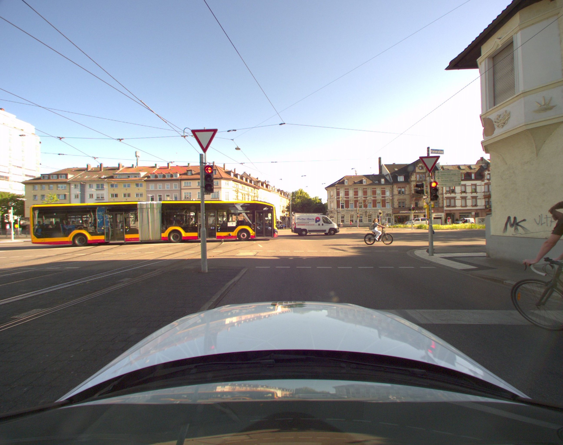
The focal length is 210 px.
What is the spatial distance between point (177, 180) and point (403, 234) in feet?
188

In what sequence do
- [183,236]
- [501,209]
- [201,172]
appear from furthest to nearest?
[183,236], [501,209], [201,172]

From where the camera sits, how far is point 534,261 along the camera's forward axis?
2922 mm

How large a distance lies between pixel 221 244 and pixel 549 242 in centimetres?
1402

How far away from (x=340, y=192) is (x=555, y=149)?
174 ft

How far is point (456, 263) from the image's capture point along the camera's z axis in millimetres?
7240

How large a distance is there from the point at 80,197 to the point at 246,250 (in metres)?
73.0

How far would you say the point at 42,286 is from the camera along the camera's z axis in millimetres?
5027

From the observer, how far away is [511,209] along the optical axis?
6.88 m

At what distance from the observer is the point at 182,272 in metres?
6.34

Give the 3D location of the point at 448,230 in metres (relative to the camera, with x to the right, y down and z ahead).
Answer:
(19.42, 1.13, 25.04)

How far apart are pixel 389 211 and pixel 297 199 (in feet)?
86.1

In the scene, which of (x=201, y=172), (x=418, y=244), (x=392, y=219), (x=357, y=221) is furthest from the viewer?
(x=392, y=219)

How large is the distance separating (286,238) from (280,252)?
27.4 feet

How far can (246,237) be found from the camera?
16.7 metres

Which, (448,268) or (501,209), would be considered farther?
(501,209)

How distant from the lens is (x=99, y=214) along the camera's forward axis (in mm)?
15578

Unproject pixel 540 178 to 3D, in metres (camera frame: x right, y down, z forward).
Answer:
(7.35, -1.22, 6.06)

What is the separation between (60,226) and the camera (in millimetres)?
15861

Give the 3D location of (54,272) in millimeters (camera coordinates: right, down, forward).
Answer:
(-7318, 1596, 6686)

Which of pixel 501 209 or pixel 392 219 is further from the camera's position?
pixel 392 219

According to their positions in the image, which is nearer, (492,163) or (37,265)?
(492,163)

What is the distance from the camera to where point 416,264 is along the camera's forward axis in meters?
7.37
